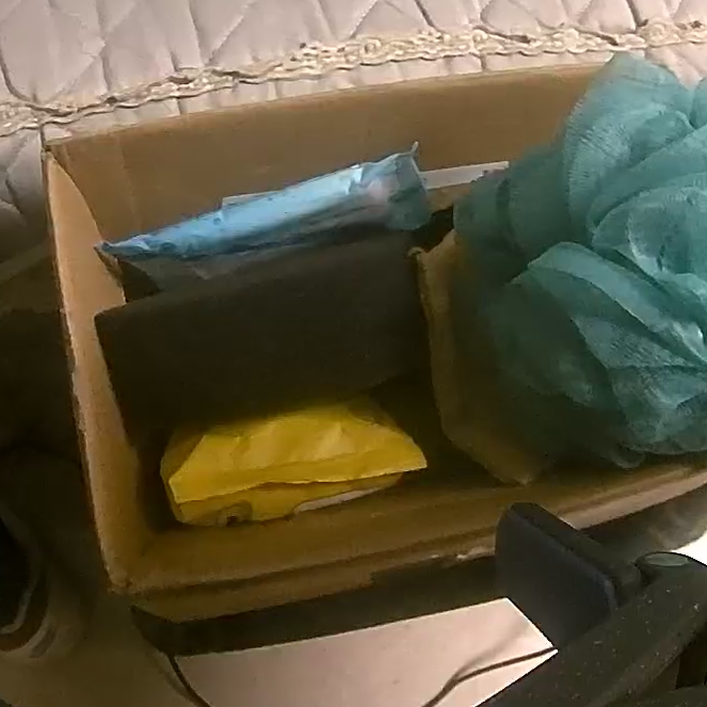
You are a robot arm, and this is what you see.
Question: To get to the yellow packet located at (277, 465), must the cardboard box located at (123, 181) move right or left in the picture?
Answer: right

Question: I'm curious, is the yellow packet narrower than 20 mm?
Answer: no

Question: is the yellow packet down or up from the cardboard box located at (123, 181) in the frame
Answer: down

